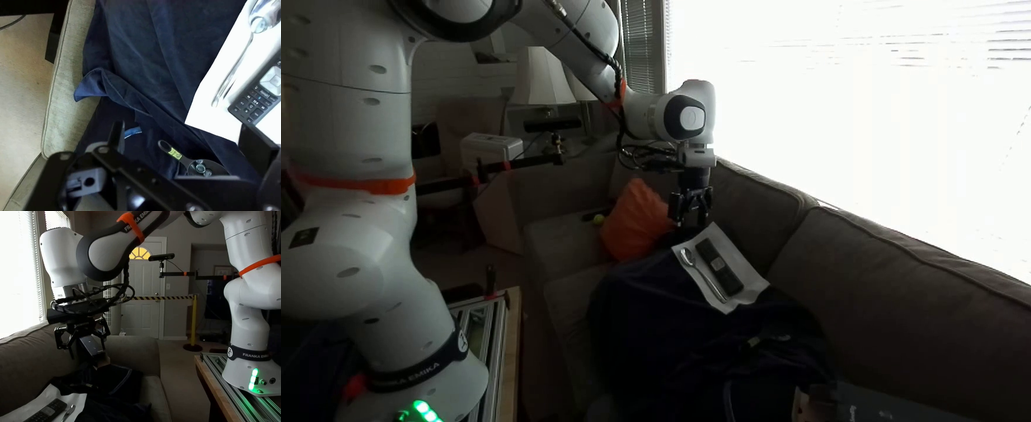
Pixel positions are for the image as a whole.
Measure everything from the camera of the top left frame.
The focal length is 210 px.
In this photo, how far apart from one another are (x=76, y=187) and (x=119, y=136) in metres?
0.04

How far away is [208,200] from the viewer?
83mm

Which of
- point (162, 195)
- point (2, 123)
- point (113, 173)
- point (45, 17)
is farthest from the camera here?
point (2, 123)

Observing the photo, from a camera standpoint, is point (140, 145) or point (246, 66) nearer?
point (246, 66)

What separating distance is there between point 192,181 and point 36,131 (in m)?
1.50

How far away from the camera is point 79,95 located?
603 millimetres

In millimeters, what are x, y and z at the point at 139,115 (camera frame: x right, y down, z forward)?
(-3, 24, 490)

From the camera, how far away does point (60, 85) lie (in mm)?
670

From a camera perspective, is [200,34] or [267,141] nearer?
[267,141]

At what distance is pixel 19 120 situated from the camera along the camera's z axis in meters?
1.40

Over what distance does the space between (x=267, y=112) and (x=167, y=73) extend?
17.6 cm

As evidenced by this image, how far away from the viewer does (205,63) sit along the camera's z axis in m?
0.35

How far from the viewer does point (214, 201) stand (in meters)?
0.08

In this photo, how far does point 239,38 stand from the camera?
308 mm

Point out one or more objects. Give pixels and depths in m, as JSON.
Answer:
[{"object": "black remote", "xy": [276, 79], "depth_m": 0.302}, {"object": "dark spoon", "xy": [183, 158], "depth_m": 0.448}, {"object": "silver spoon", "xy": [232, 71], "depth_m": 0.339}]

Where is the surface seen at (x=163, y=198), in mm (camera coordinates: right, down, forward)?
(8, 32, 74)

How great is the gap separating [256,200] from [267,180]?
1.7cm

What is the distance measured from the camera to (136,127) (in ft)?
1.70
